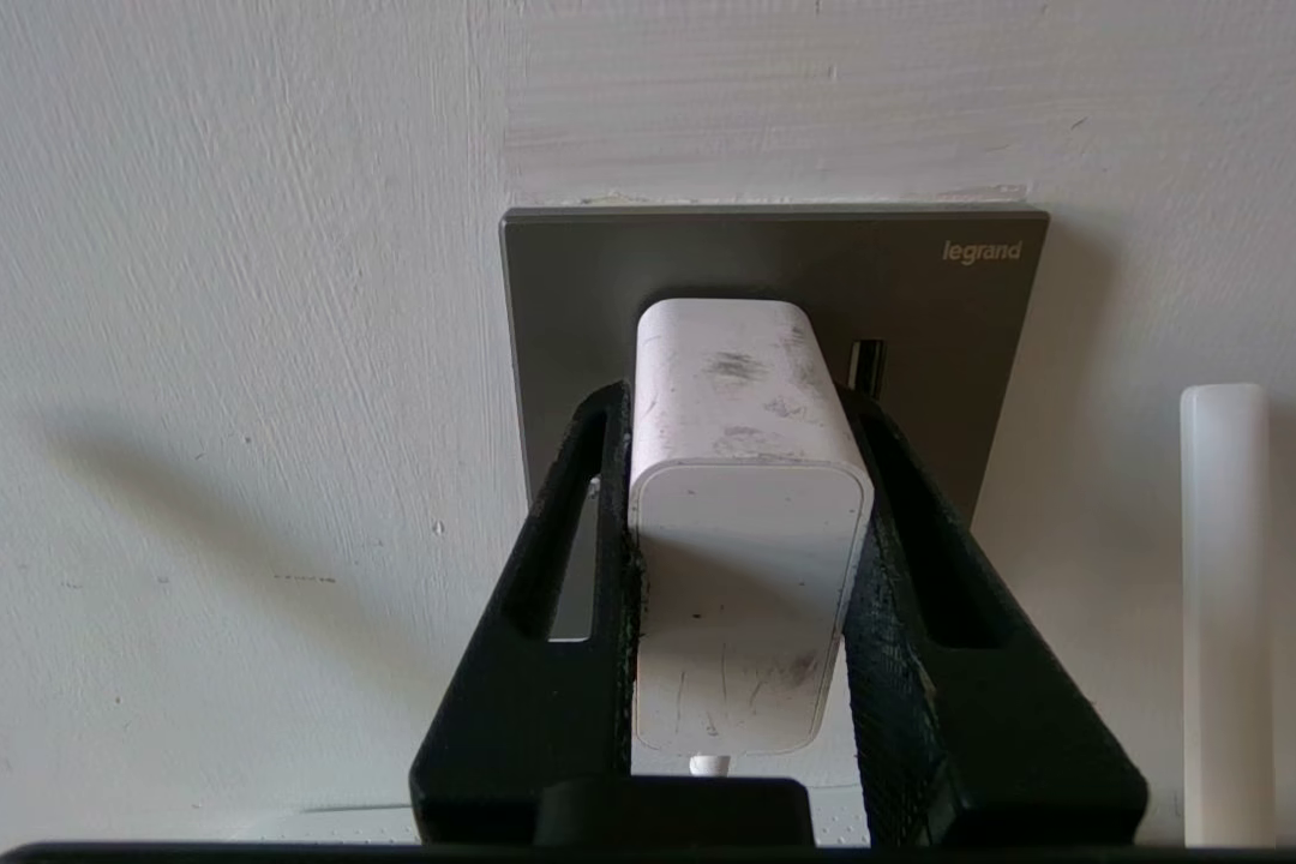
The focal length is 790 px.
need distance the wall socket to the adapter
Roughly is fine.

5 cm.

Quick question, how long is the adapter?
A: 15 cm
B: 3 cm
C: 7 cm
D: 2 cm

C

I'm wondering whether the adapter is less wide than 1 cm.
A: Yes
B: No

B

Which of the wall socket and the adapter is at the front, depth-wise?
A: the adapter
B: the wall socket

A

